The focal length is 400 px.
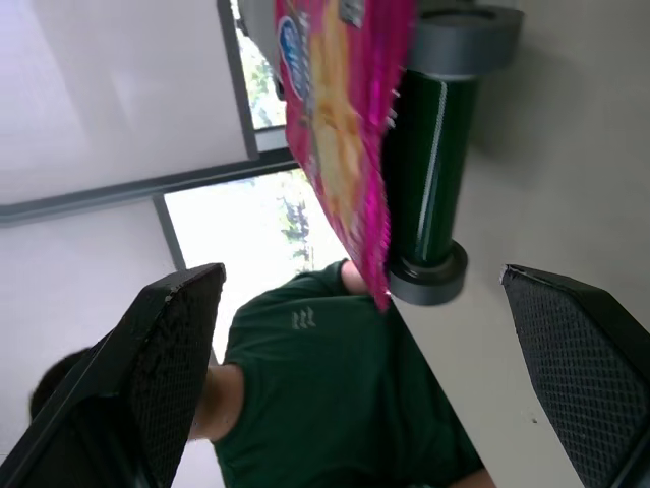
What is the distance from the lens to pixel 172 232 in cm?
100.8

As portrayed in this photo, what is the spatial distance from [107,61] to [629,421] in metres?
0.991

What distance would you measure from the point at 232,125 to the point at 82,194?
374 millimetres

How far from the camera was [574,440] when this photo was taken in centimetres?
7.4

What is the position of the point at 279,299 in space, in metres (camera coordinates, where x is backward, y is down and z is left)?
(-0.863, 0.120, 0.098)

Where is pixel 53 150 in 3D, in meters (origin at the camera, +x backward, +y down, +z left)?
(-0.861, -0.202, 0.589)

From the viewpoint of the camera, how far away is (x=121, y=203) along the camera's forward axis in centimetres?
93.7

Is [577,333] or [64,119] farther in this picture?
[64,119]

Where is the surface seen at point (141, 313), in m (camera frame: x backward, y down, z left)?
(-0.069, 0.012, 0.032)

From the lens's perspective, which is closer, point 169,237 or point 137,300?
point 137,300

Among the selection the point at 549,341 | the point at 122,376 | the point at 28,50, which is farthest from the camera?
the point at 28,50

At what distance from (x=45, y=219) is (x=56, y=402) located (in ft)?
3.382

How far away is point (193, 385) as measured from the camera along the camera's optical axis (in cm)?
7.9

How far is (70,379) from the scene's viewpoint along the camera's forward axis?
6.0cm

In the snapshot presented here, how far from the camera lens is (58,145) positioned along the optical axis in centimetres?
85.9

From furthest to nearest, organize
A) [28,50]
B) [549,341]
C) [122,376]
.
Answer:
[28,50] → [549,341] → [122,376]

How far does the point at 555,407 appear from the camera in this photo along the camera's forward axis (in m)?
0.080

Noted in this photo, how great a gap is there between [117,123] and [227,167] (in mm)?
257

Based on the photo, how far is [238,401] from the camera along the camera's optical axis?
2.306ft

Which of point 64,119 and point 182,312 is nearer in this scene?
point 182,312

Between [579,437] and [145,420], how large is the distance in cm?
7.6

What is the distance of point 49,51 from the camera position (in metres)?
0.786
